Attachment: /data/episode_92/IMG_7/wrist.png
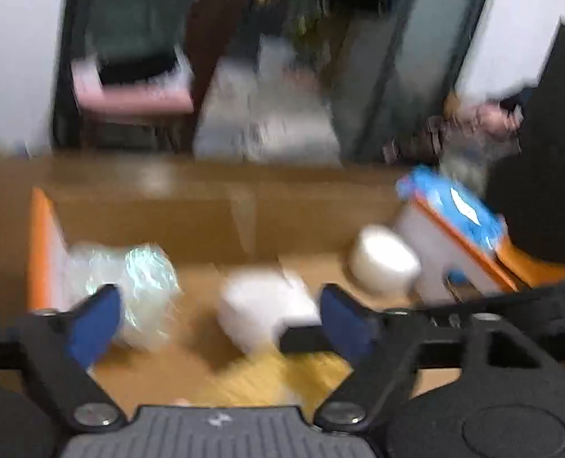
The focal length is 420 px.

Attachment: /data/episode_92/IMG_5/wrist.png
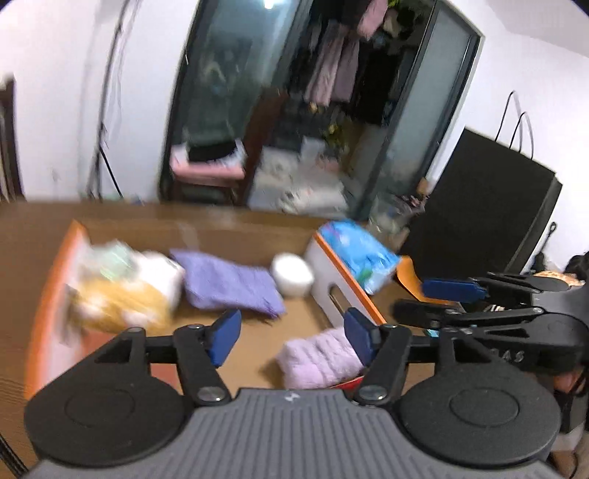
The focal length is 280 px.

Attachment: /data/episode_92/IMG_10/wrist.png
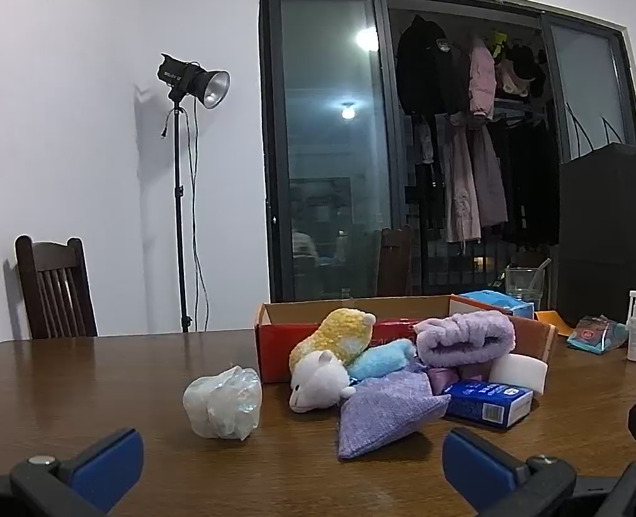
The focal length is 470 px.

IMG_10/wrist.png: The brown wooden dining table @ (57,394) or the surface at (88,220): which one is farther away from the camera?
The surface at (88,220)
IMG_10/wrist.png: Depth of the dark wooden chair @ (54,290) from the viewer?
109.3 centimetres
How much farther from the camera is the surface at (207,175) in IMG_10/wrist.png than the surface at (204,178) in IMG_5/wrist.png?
76.3 centimetres
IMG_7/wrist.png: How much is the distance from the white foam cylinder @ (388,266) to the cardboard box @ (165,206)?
19.1 centimetres
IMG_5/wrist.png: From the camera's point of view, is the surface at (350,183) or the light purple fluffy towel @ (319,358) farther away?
The surface at (350,183)
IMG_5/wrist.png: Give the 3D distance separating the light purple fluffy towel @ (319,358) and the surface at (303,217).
36.6 centimetres
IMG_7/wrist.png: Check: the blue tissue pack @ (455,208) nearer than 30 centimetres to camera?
No
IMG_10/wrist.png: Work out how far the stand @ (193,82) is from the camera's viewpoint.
187.4 centimetres
